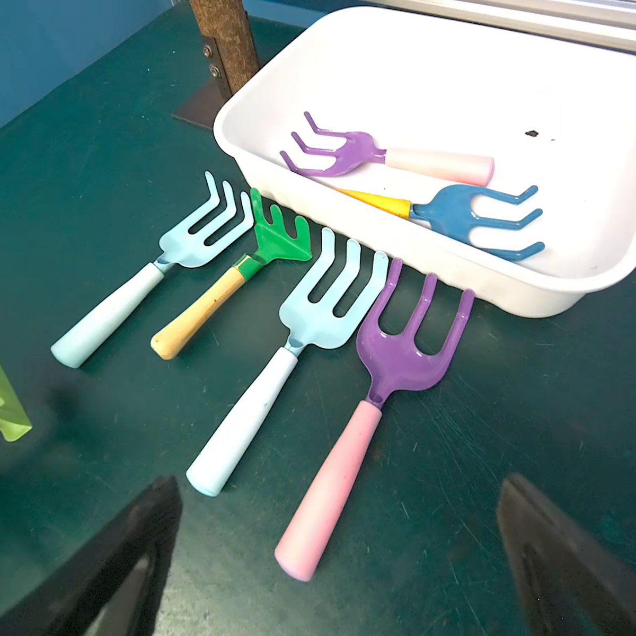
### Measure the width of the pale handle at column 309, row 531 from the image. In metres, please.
0.024

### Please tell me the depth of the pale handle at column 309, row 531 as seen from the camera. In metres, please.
0.219

